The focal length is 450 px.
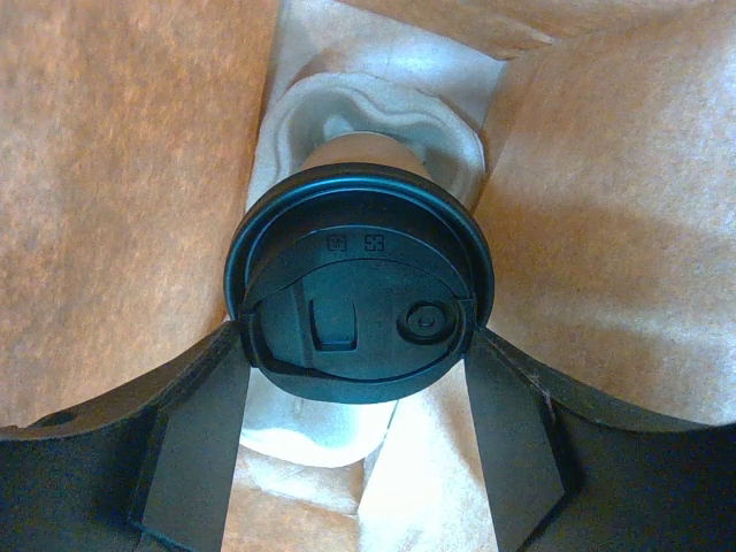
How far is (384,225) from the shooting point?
120 millimetres

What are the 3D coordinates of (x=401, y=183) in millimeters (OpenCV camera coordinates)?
(9, -27, 129)

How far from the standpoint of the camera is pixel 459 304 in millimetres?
131

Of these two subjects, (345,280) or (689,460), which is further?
(345,280)

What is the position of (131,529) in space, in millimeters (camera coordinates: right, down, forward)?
(-38, 41, 72)

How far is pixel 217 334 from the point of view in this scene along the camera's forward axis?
129 millimetres

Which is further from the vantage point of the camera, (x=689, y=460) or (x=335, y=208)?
(x=335, y=208)

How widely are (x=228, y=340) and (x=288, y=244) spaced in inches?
1.23

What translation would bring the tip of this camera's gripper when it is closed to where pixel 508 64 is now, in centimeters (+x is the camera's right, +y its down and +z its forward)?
(7.6, -12.9, 8.3)

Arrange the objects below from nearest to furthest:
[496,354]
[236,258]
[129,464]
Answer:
[129,464], [496,354], [236,258]

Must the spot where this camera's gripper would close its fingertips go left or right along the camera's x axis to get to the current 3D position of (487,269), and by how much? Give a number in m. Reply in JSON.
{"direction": "right", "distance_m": 0.040}

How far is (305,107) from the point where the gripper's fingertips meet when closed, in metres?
0.129

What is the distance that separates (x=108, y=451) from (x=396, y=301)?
83 mm

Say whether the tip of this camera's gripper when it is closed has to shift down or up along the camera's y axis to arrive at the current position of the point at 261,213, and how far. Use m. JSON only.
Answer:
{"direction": "up", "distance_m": 0.037}

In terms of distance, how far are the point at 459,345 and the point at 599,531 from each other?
0.073 meters

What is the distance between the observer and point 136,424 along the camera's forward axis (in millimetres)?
71

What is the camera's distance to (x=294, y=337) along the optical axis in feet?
0.452

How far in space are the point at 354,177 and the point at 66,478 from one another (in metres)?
0.096

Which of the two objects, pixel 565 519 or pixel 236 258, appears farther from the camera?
pixel 236 258

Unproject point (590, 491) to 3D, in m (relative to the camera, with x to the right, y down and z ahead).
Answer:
(0.033, 0.032, 0.066)

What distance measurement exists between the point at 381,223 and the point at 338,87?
124 millimetres

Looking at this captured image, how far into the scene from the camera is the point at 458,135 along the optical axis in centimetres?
22.8

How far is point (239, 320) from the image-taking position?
0.136 metres

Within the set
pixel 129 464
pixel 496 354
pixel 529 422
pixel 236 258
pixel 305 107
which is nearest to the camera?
pixel 129 464

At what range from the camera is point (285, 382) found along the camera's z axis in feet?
0.474

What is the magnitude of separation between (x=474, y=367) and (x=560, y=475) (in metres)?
0.058

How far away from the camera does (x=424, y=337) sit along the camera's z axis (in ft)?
0.450
